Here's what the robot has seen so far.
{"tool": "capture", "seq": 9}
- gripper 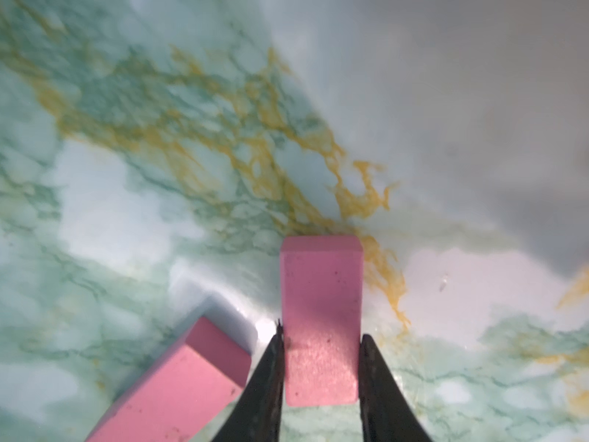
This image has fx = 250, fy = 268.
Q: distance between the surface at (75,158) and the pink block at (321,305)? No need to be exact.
About 0.10 metres.
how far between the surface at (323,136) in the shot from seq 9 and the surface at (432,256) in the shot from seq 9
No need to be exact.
About 0.06 metres.
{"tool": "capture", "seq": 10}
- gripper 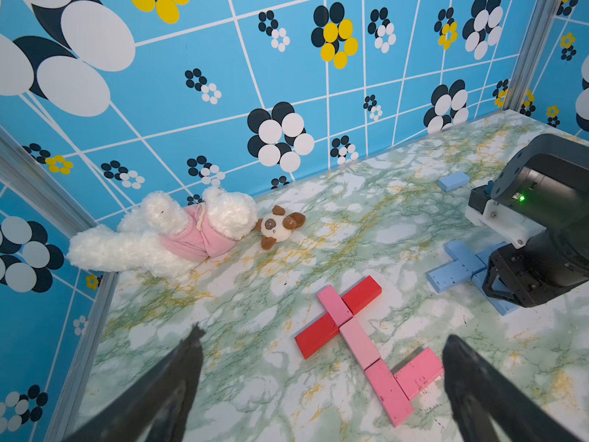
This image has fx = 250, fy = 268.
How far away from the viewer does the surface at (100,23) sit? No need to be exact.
About 0.40 metres.
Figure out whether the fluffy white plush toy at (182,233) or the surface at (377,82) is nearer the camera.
The fluffy white plush toy at (182,233).
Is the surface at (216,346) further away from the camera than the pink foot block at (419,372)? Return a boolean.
True
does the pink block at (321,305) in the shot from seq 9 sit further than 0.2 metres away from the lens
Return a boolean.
False
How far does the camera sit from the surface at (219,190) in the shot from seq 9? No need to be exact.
About 0.09 metres.
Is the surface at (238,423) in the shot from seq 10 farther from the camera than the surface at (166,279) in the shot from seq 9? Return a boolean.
True
